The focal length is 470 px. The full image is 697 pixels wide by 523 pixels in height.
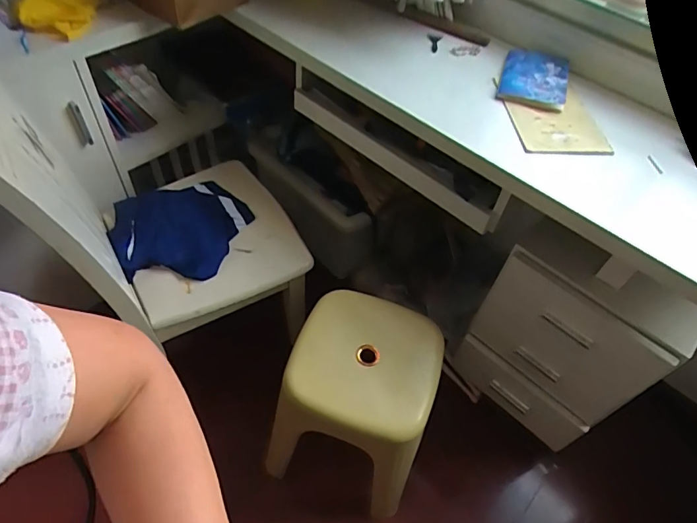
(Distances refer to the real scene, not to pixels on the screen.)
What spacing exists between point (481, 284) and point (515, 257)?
0.454 metres

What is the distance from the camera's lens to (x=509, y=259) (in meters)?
1.019

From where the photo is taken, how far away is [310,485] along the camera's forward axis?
1277 mm

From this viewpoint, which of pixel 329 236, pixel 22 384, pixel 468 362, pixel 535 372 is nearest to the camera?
pixel 22 384

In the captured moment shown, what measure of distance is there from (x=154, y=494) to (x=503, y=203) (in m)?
0.845

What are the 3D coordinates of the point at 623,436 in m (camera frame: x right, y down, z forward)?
(0.798, 0.507, 1.368)

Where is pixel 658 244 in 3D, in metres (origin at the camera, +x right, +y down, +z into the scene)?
(0.853, -0.046, 1.296)

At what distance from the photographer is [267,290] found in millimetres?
1082

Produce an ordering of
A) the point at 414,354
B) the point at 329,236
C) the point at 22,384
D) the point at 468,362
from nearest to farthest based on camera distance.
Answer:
the point at 22,384 → the point at 414,354 → the point at 468,362 → the point at 329,236

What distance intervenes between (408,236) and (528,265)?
0.498 m

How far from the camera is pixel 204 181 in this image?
127.0cm

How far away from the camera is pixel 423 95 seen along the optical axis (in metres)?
1.124

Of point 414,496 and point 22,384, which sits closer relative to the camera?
point 22,384

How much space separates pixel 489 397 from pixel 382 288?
49.4 cm

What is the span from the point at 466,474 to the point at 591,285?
27.17 inches

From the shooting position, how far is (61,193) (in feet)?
2.973

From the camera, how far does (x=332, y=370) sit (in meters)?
0.938

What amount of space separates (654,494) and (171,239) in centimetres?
149.0

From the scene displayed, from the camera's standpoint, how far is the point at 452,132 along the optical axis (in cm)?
119.1

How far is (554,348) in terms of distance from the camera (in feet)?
3.417

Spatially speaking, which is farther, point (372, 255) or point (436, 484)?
point (372, 255)

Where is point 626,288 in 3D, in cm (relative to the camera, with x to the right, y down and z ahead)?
(56.0, 5.4, 94.9)
